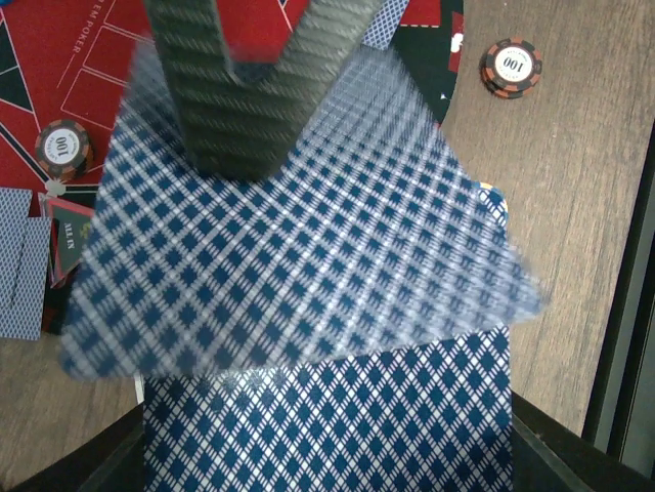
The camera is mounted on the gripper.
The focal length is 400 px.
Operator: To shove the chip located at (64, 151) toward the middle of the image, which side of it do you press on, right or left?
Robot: left
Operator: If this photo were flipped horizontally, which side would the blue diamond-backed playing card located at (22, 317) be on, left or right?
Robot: right
